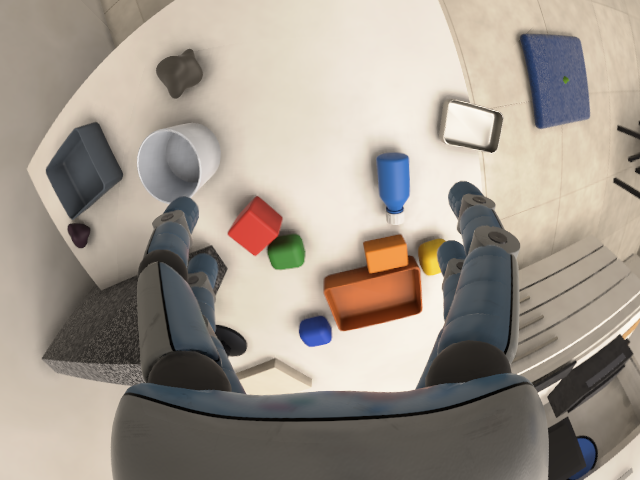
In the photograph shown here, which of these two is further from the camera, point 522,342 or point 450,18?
point 522,342

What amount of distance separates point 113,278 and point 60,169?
0.26 metres

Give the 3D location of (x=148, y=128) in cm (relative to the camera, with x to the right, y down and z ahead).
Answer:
(-24.0, -15.6, 28.3)

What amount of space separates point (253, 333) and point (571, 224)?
1.99 metres

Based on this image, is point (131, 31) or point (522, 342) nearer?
point (131, 31)

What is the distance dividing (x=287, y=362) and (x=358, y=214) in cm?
40.0

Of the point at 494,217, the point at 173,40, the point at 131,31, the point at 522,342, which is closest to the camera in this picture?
the point at 494,217

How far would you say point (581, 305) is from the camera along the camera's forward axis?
0.85 metres

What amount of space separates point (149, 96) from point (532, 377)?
1642mm

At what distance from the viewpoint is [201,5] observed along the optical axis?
0.656 feet

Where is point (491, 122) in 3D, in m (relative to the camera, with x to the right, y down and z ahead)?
(0.234, -0.160, 0.273)

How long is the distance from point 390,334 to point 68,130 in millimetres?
732

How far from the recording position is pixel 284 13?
21.5 centimetres

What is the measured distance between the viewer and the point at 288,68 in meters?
0.25

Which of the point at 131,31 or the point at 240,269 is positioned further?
the point at 131,31

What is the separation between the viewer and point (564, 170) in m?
0.98

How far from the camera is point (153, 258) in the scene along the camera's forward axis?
2.94 inches

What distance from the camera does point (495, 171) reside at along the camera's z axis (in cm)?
103.2

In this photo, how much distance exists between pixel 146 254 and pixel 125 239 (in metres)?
0.42

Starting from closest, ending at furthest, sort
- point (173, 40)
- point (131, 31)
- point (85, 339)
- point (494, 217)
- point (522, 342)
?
point (494, 217) → point (173, 40) → point (85, 339) → point (131, 31) → point (522, 342)

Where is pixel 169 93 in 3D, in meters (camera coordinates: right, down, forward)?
(-0.185, -0.180, 0.245)

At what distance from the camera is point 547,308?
975 millimetres

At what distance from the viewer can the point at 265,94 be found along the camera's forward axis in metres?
0.27
